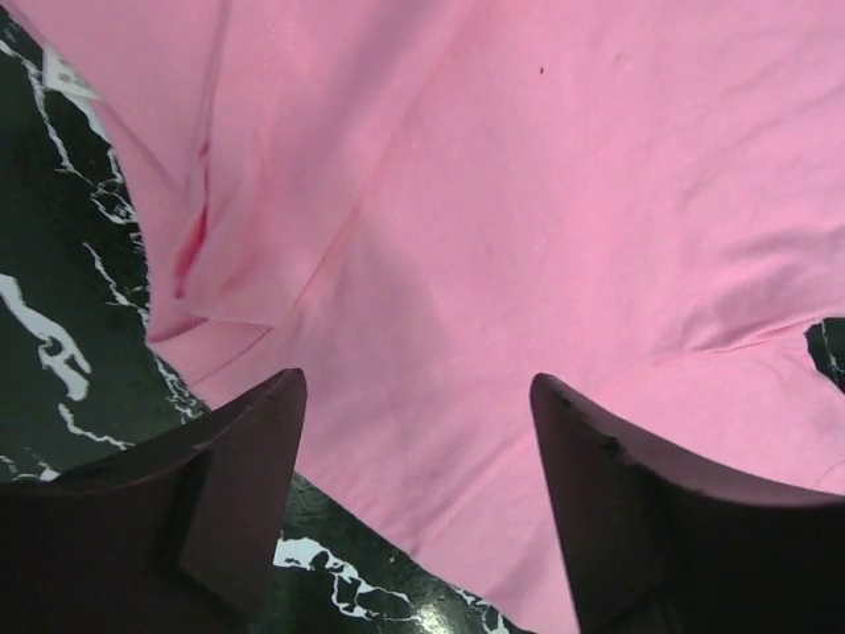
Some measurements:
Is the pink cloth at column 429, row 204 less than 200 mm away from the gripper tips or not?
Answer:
yes
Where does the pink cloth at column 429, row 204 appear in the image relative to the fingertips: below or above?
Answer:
above
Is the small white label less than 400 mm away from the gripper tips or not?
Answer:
yes
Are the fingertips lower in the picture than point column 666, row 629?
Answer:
no
